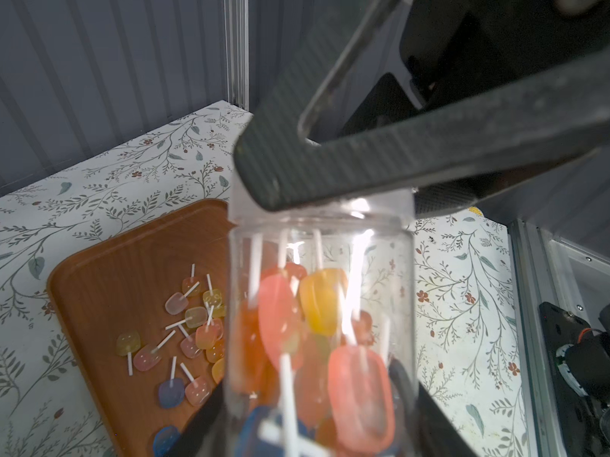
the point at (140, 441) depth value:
224 millimetres.
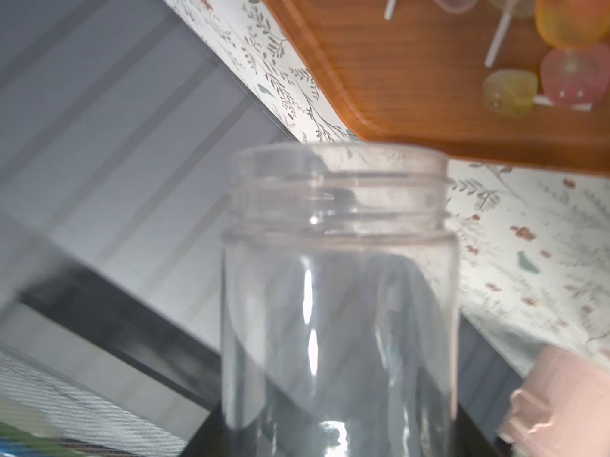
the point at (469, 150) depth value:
163 millimetres.
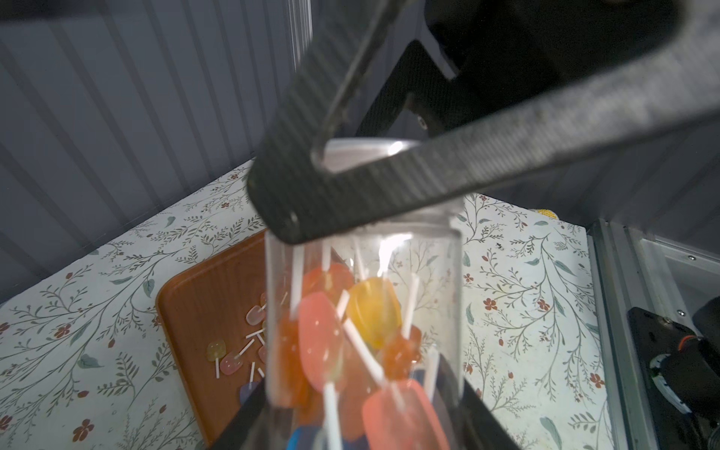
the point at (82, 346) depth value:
301 millimetres.
